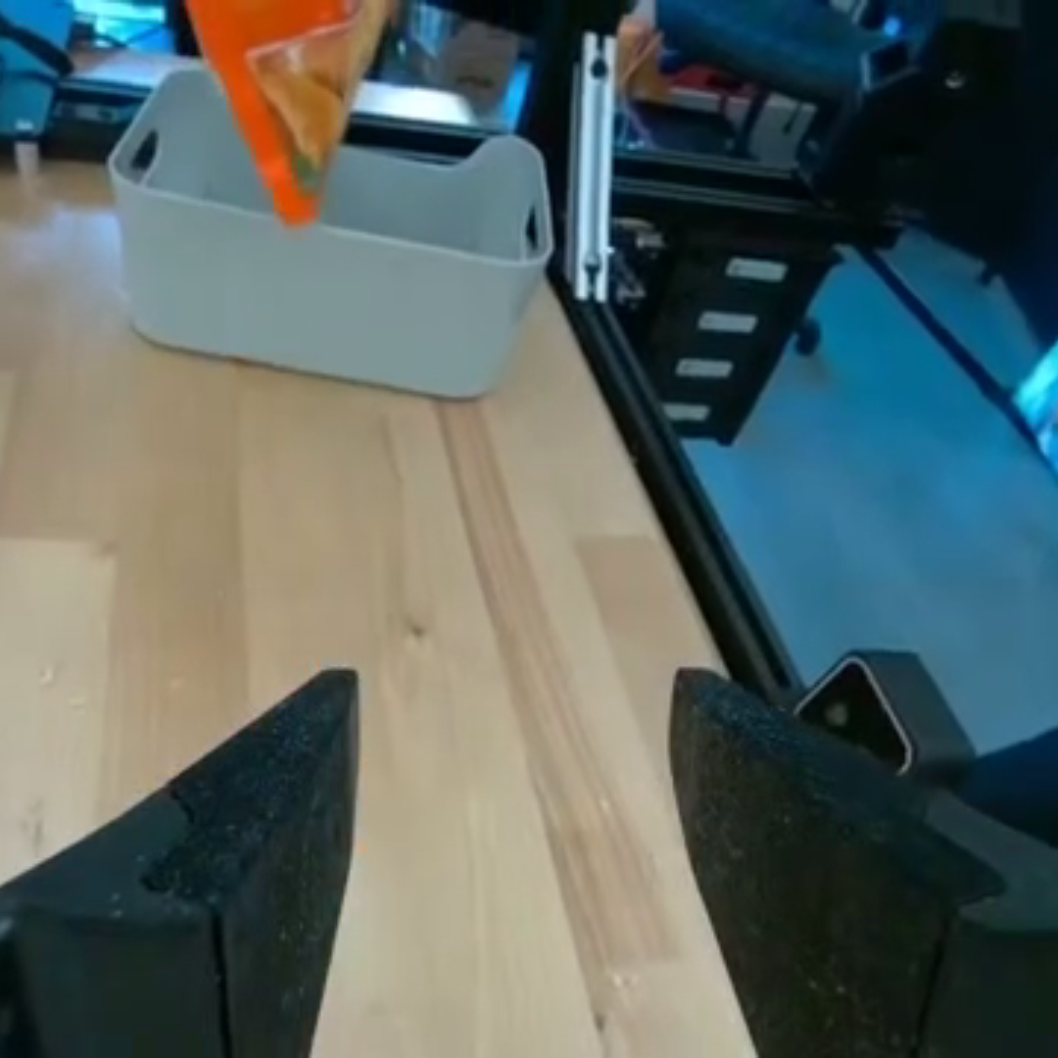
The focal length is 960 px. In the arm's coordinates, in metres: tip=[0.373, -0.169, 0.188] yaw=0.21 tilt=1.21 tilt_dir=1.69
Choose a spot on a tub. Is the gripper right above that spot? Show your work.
Tub: pixel (327, 239)
Where the gripper would land: below the image
Gap right in the image ≈ -0.031 m
Gap up in the image ≈ 0.314 m
Image right, in the arm's axes = (cos(yaw), sin(yaw)) = (cos(0.21), sin(0.21)) = (0.978, 0.208)
Image up, in the arm's axes = (-sin(yaw), cos(yaw)) = (-0.208, 0.978)
Move = gap right * image right + gap up * image up = -0.031 * (0.978, 0.208) + 0.314 * (-0.208, 0.978) = (-0.096, 0.301) m
New position = tip + move = (0.373, -0.169) + (-0.096, 0.301) = (0.277, 0.132) m
Length of the move = sqrt((-0.096)^2 + 0.301^2) = 0.316 m
Lined up (within 0.02 m)? 0.316 >= 0.02, so no
